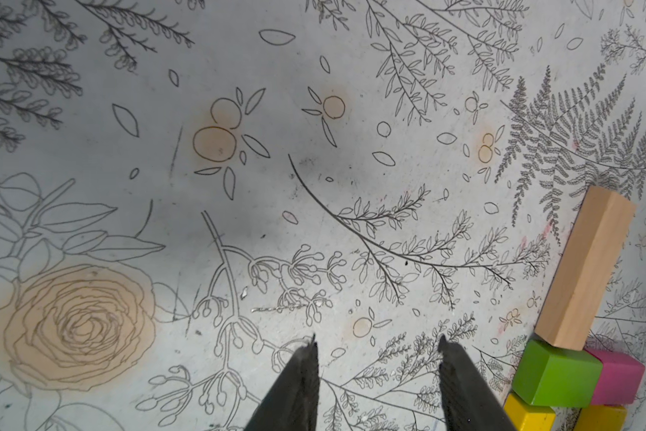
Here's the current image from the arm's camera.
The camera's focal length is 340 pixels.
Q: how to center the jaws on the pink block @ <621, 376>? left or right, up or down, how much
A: 170 millimetres to the right, 134 millimetres down
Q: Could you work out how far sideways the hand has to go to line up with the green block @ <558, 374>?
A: 106 millimetres to the right
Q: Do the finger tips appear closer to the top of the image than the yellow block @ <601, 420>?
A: yes
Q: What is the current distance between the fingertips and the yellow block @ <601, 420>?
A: 237 millimetres
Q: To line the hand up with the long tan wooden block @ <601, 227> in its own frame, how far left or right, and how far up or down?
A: 127 millimetres to the right, 24 millimetres down
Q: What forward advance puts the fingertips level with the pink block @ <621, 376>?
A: 82 millimetres
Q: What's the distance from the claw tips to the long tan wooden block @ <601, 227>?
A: 158 millimetres
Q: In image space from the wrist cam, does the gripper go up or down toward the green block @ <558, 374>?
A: down
